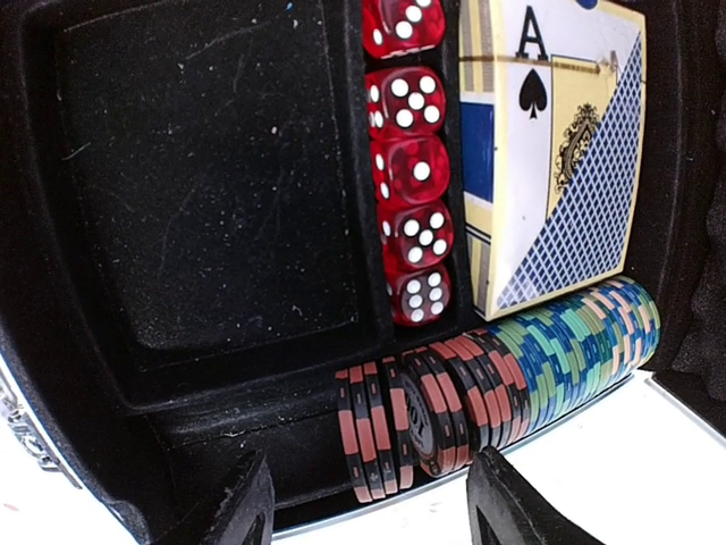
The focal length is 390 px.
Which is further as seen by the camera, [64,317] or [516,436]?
[516,436]

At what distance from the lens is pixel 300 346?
10.3 centimetres

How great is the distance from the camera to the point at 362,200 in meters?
0.09

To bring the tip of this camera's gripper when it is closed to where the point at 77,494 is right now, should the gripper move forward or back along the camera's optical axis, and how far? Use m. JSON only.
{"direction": "back", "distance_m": 0.021}

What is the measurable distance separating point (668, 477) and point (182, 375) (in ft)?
1.45

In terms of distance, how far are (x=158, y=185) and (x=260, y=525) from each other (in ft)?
0.28

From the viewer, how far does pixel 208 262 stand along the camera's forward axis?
0.09 meters

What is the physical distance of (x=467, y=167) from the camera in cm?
9.5

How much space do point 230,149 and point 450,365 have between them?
0.08 metres

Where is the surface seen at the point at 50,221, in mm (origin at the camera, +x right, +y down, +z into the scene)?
(-65, -10, 61)

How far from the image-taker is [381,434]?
85 millimetres

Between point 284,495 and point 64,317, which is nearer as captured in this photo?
point 64,317

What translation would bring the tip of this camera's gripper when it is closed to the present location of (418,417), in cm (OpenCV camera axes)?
(1.2, -1.4, 0.2)

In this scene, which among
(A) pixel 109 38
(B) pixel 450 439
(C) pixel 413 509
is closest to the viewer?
(A) pixel 109 38

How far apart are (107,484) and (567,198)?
0.14m

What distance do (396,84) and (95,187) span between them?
0.240ft

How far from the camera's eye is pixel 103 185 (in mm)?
75

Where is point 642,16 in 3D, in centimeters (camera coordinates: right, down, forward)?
(8.6, -7.8, 8.0)

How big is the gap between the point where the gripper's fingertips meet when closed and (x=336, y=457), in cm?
2.2

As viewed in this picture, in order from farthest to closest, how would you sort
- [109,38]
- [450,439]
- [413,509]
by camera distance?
[413,509]
[450,439]
[109,38]

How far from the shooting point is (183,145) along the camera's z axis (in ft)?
0.26

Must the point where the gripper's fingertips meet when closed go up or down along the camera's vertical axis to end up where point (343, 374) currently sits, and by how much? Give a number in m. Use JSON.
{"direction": "up", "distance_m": 0.025}

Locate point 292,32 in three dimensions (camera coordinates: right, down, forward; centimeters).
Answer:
(-1.7, -5.6, 7.8)

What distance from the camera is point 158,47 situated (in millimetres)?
69

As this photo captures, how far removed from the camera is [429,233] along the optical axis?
0.09m

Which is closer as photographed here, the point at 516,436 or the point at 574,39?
the point at 574,39

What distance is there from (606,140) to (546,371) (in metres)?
0.07
